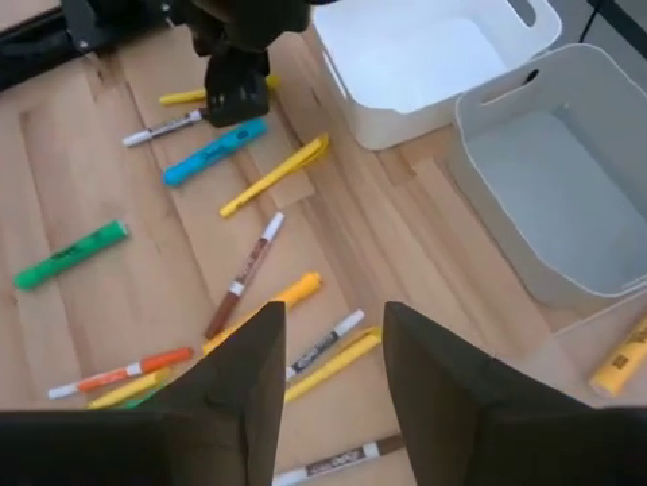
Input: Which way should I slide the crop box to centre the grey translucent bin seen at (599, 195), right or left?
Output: right
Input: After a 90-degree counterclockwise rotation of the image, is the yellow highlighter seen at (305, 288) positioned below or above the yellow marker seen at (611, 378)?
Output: below
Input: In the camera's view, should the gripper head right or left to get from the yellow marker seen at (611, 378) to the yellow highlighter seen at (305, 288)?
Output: left
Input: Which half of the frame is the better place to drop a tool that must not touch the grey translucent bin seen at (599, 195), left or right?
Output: left
